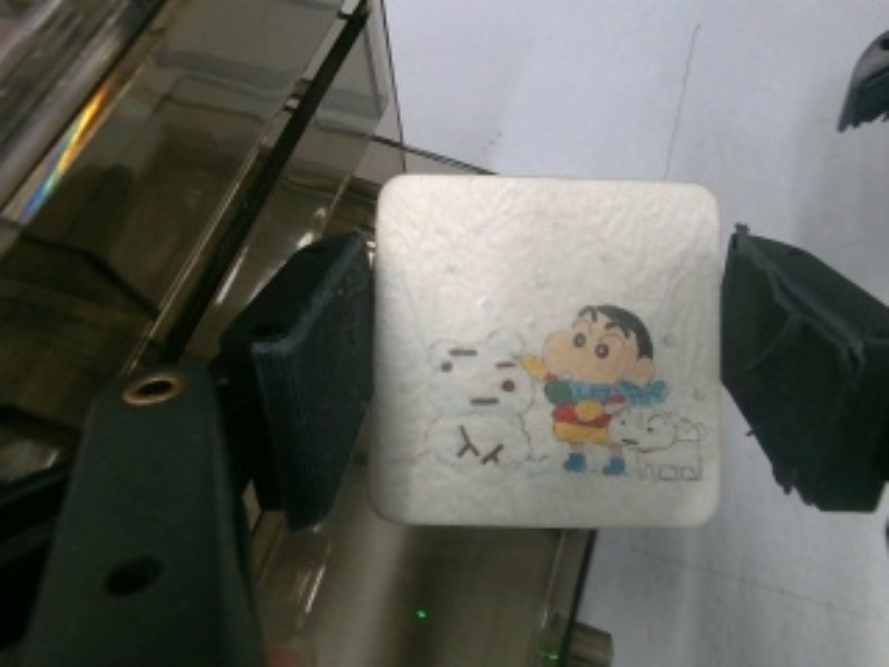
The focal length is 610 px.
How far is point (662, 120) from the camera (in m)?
0.206
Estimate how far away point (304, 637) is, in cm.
13.4
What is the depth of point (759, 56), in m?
0.221
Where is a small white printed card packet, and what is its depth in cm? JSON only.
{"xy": [548, 390], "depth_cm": 9.0}
